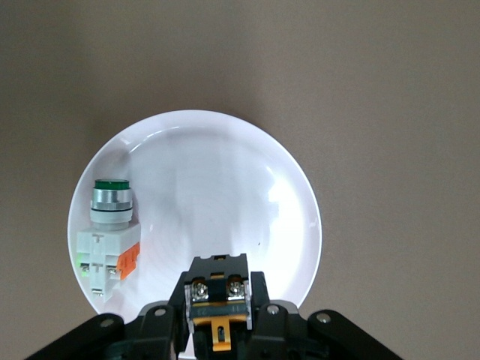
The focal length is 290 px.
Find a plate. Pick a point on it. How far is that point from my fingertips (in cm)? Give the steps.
Where the fingertips would meet: at (222, 286), depth ≈ 16.4 cm
Plate: at (217, 187), depth ≈ 22.2 cm
Ahead = object depth − fingertip depth = 22.2 − 16.4 = 5.8 cm
Right of the fingertips ≈ -0.7 cm
Down from the fingertips ≈ -5.5 cm
Straight-line distance = √(ahead² + right² + down²) = √(5.8² + (-0.7)² + (-5.5)²) = 8.0 cm
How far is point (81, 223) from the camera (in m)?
0.208
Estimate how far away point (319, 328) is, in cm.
10.3
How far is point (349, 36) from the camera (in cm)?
21.4
